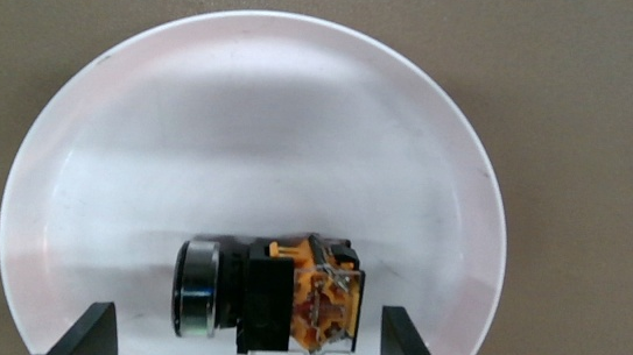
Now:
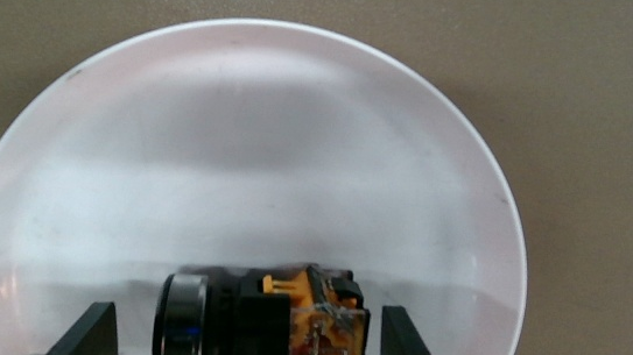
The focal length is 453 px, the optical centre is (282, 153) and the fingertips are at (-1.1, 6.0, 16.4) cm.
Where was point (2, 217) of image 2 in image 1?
[36, 190]
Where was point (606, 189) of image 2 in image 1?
[580, 166]
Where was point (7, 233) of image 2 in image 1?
[40, 205]
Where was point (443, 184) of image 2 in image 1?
[432, 161]
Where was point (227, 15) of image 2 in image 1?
[238, 7]
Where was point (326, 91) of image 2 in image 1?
[328, 76]
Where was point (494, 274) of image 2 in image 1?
[477, 243]
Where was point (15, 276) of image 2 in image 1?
[47, 246]
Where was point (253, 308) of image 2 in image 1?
[260, 270]
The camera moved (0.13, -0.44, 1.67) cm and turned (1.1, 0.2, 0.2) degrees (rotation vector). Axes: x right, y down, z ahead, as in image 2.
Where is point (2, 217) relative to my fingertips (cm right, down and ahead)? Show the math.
Match in image 1: (36, 190)
Lens distortion: small
With the camera's turn undone = (36, 190) rotated by (-1.1, -0.2, -0.2) degrees = (34, 200)
Disparity in x = 34 − 2 = 32 px
Pixels from centre = 34 − 282 = -248 px
Depth = (focal length × move right − pixels from centre × move ahead) / disparity = (453 × 0.13 − (-248) × 1.67) / 32 = (58.89 − (-414.16)) / 32 = 473.05 / 32 = 14.8 cm
Right of the camera ≈ -9.3 cm
Down from the camera ≈ 2.1 cm
Offset = (right, down, depth) − fingertips = (-9.3, 2.1, 14.8) − (-1.1, 6.0, 16.4) = (-8.2, -3.9, -1.6) cm
If I closed now, would that point be between the fingertips? no
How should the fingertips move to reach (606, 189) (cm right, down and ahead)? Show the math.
Match in image 1: (580, 166)
Lens distortion: small
With the camera's turn undone = (580, 166) rotated by (-1.1, -0.2, -0.2) degrees = (578, 174)
Disparity in x = 578 − 606 = -28 px
Pixels from centre = 578 − 282 = 296 px
Depth = (focal length × move right − pixels from centre × move ahead) / disparity = (453 × 0.13 − 296 × 1.67) / (-28) = (58.89 − 494.32) / (-28) = -435.43 / (-28) = 15.6 cm
Right of the camera = (x − centre x) × depth / focal length = (606 − 282) × 15.6 / 453 = 11.2 cm
Down from the camera = (y − centre y) × depth / focal length = (189 − 153) × 15.6 / 453 = 1.2 cm
Offset = (right, down, depth) − fingertips = (11.2, 1.2, 15.6) − (-1.1, 6.0, 16.4) = (12.3, -4.8, -0.8) cm
If I closed now, would that point be between the fingertips? no
